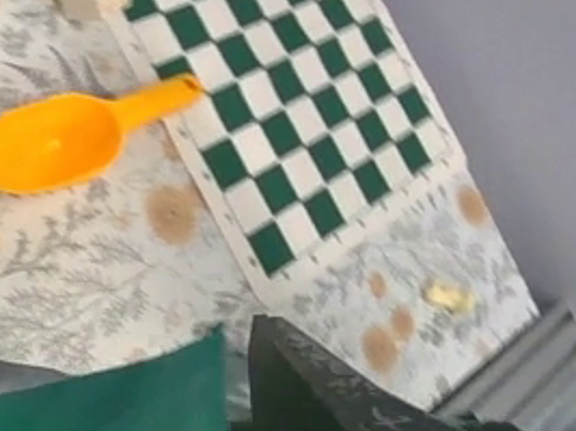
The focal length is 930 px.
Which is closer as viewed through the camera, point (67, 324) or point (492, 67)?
point (67, 324)

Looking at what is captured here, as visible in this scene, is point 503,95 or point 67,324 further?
point 503,95

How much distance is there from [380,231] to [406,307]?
0.068 metres

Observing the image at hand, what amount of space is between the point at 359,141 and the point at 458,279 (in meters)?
0.157

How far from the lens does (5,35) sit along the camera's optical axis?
0.624m

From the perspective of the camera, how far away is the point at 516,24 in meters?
0.918

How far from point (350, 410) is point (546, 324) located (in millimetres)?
890

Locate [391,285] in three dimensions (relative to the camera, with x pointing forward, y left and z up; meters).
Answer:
(0.823, -0.083, -0.060)

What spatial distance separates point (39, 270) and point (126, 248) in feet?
0.237

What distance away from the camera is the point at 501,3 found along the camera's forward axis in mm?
921

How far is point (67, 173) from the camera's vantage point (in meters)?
0.597

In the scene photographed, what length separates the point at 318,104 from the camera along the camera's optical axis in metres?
0.829

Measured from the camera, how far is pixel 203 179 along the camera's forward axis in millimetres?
711

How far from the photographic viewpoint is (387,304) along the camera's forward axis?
810mm

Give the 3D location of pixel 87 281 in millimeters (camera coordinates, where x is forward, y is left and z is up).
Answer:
(610, 135, -44)

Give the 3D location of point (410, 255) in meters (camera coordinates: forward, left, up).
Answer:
(0.854, -0.102, -0.035)

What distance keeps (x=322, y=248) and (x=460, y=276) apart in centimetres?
17.2

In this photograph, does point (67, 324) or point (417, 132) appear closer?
point (67, 324)

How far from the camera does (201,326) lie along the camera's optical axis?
0.666 meters

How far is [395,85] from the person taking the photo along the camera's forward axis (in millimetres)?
917
